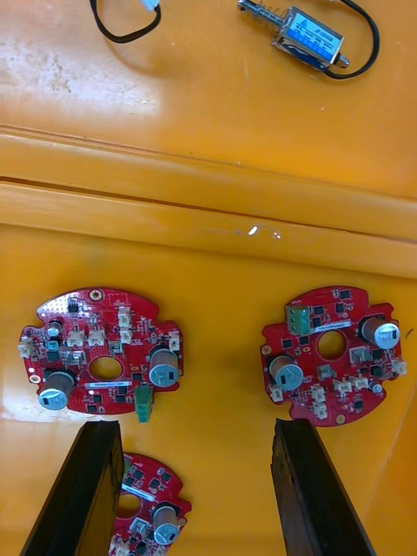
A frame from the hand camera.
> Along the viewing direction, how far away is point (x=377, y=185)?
~196mm
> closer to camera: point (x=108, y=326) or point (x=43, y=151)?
point (x=43, y=151)
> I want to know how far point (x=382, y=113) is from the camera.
~186mm
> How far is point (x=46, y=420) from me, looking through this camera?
~216mm
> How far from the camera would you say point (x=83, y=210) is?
~124mm
